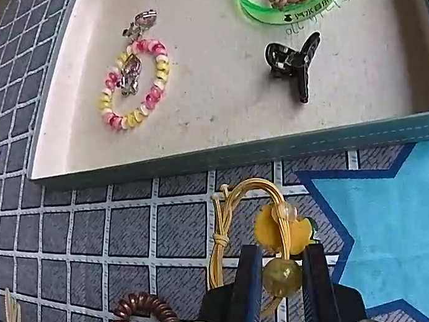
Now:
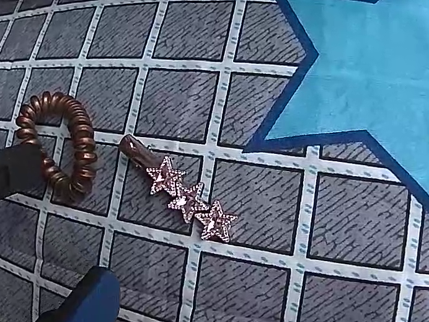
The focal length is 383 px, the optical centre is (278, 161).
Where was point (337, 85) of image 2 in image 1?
[374, 268]
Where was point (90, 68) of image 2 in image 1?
[162, 267]
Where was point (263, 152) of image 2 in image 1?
out of view
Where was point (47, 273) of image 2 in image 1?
out of view
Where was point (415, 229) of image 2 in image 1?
out of view
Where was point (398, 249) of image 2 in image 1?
out of view
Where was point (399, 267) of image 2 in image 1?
out of view
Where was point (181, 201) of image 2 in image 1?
out of view
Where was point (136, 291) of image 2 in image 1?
out of view
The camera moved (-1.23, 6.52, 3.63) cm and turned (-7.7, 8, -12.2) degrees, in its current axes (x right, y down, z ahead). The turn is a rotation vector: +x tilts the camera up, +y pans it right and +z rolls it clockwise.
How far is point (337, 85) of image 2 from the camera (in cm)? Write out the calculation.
Match in image 1: (374, 268)
Lens distortion: too large to triangulate
Depth ≈ 15.7 cm
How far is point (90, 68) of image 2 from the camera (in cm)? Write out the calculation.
Match in image 1: (162, 267)
Lens distortion: too large to triangulate
Depth ≈ 18.0 cm
